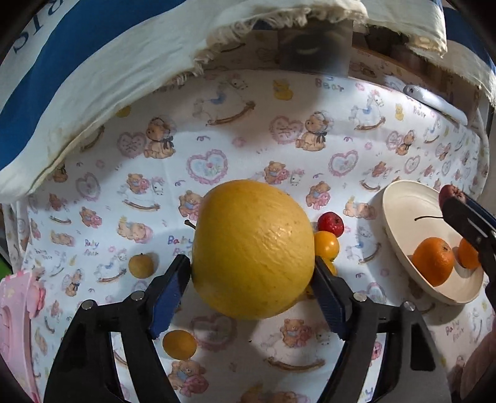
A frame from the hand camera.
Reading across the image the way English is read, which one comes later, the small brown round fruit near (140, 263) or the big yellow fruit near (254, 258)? the big yellow fruit
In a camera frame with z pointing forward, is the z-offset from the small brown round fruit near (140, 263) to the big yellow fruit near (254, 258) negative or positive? negative
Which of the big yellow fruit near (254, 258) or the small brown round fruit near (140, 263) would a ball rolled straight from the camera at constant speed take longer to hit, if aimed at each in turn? the small brown round fruit
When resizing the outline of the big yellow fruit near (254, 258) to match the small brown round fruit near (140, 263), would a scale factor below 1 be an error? no
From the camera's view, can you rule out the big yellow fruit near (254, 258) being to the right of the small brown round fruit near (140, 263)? no
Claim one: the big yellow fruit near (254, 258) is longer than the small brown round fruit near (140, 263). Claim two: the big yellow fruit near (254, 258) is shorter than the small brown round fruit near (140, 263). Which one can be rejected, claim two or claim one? claim two
